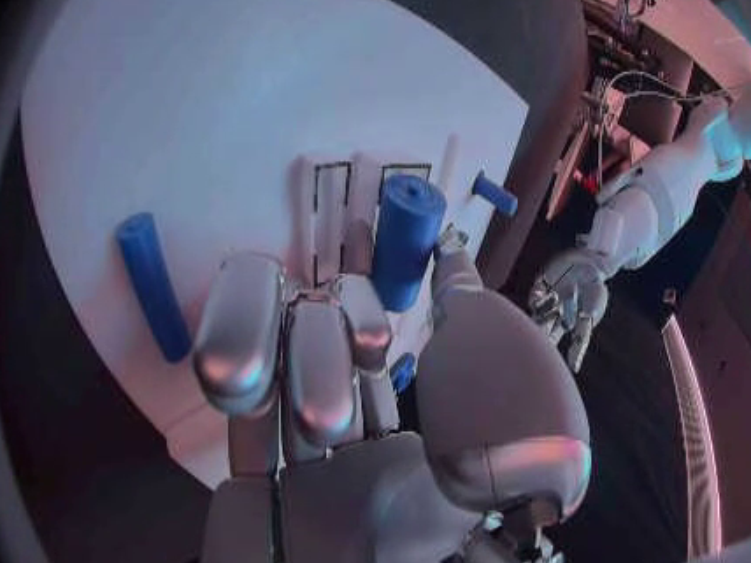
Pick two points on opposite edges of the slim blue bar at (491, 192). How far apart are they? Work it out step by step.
Real size ~ 4.3 cm
Opposite edges: (475, 181), (515, 210)
Size in the image = sqrt((515 - 475)**2 + (210 - 181)**2) = 49 px
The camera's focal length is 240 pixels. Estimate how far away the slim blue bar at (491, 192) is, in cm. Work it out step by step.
Depth = focal length * real size / size in the image = 240 * 4.3 / 49 = 21.1 cm
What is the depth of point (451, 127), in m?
0.155
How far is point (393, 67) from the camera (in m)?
0.101
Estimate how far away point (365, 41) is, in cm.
8.4
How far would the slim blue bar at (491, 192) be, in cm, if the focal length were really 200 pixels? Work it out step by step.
Depth = focal length * real size / size in the image = 200 * 4.3 / 49 = 17.6 cm
